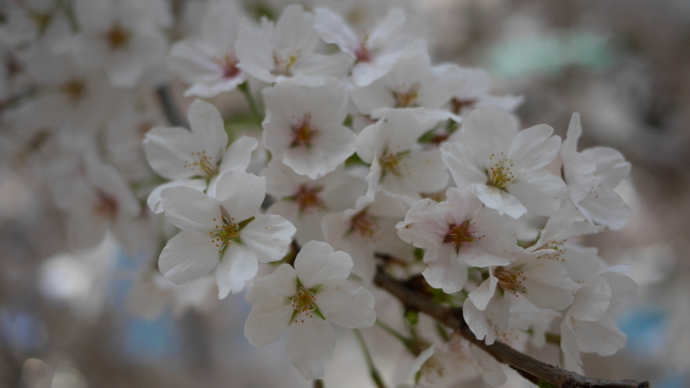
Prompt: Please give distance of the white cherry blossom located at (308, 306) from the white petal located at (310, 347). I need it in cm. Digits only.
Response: 1.0

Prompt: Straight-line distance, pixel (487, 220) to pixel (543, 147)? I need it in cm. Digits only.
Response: 2.8

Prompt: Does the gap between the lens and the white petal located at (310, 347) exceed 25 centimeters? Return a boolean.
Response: False

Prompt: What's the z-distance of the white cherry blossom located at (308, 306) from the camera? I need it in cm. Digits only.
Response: 15.0

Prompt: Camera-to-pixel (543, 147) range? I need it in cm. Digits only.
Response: 15.4

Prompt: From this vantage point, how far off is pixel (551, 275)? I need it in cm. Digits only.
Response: 14.6

